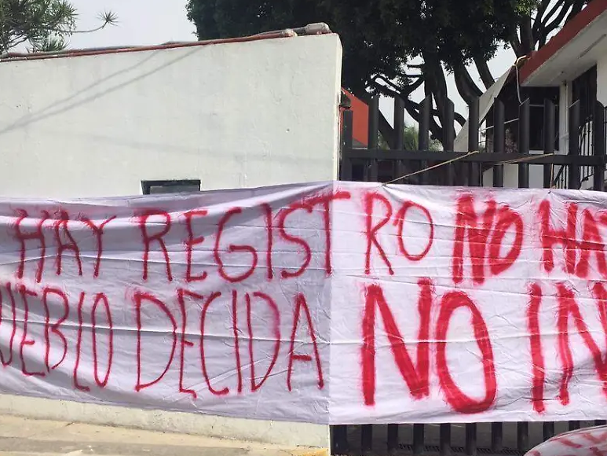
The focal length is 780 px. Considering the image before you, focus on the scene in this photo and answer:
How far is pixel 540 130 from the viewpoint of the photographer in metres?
17.4

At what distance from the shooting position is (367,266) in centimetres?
546

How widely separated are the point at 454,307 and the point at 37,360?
329 centimetres

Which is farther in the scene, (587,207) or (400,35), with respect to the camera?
(400,35)

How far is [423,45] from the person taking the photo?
53.2 ft

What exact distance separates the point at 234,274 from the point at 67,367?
159cm

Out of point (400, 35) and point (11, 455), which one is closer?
point (11, 455)

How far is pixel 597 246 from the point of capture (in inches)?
215

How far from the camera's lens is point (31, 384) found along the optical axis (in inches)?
249

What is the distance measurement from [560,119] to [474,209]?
1142 centimetres

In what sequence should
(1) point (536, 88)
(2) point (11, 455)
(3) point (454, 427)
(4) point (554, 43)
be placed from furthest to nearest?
1. (1) point (536, 88)
2. (4) point (554, 43)
3. (3) point (454, 427)
4. (2) point (11, 455)

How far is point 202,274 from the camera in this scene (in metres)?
5.83

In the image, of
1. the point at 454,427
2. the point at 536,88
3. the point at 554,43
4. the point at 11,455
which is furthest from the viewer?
the point at 536,88

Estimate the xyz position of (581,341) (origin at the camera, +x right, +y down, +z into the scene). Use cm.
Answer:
(196, 80, 543)

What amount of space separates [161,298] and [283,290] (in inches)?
38.7

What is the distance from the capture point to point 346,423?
5492mm

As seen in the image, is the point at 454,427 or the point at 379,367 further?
the point at 454,427

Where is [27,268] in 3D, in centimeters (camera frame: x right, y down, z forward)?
(-220, 32, 636)

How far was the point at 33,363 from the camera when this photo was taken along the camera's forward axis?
6296mm

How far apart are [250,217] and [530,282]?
80.8 inches

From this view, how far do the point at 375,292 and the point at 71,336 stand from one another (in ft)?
8.06

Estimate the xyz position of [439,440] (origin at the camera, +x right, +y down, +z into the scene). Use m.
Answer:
(1.03, 1.61, 5.89)

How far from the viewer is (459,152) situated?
561cm
